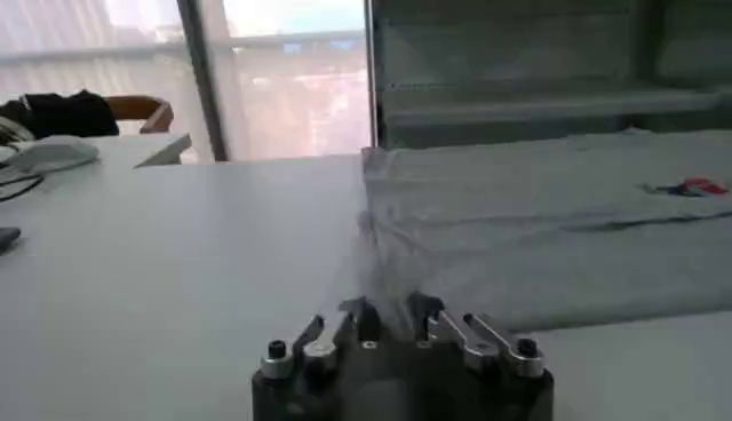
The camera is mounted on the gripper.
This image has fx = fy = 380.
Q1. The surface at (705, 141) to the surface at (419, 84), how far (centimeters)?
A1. I'd say 96.7cm.

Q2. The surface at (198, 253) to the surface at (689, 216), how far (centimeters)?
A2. I'd say 39.0cm.

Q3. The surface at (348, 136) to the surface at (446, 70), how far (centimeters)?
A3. I'd say 50.1cm.

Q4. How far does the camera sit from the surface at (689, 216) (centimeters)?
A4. Looks like 29.8cm.

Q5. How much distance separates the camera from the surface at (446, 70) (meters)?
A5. The camera is 1.314m from the surface at (446, 70).

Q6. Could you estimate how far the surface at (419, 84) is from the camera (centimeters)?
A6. Approximately 132.9cm.

